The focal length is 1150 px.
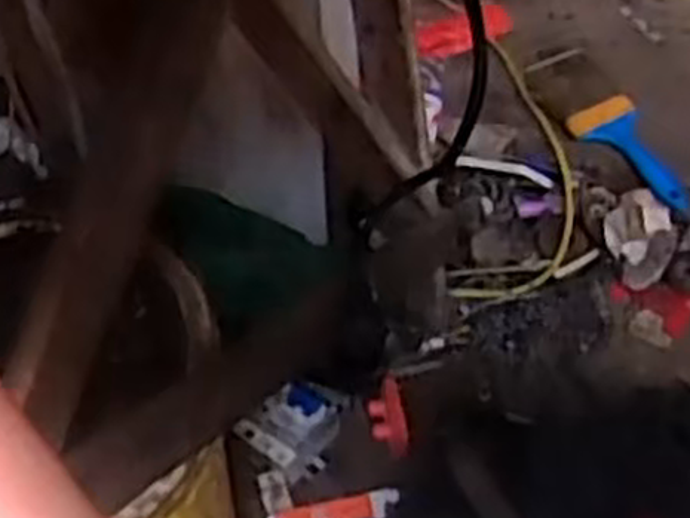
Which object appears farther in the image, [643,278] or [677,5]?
[677,5]

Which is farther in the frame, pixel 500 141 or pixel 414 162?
pixel 500 141

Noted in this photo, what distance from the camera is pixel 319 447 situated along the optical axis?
3.371 ft

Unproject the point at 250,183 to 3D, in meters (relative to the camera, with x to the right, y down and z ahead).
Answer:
(-0.091, -0.073, 1.103)

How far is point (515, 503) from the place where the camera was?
77.7cm

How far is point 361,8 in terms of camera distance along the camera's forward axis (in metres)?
0.812

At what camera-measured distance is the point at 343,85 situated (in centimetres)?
86.2

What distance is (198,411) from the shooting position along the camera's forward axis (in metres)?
0.656

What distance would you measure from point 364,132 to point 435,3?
0.486 meters

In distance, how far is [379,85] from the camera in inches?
34.74

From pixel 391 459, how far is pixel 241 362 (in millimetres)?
356

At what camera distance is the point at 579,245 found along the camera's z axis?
3.766ft

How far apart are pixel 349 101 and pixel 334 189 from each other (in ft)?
0.616

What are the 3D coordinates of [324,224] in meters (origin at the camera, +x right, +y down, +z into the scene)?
(-0.020, -0.033, 1.115)

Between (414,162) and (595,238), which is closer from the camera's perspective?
(414,162)

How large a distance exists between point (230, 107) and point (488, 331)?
32.6 centimetres

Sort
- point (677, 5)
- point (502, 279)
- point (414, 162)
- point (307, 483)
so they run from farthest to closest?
point (677, 5) > point (502, 279) > point (307, 483) > point (414, 162)

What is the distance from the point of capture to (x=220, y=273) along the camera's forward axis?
3.217 feet

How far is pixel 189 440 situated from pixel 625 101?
2.293 ft

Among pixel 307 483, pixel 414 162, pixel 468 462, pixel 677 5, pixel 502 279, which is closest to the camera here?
pixel 468 462

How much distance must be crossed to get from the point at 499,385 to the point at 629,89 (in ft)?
1.139

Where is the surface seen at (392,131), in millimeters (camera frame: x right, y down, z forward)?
(37, -99, 891)

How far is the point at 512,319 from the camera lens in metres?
1.116
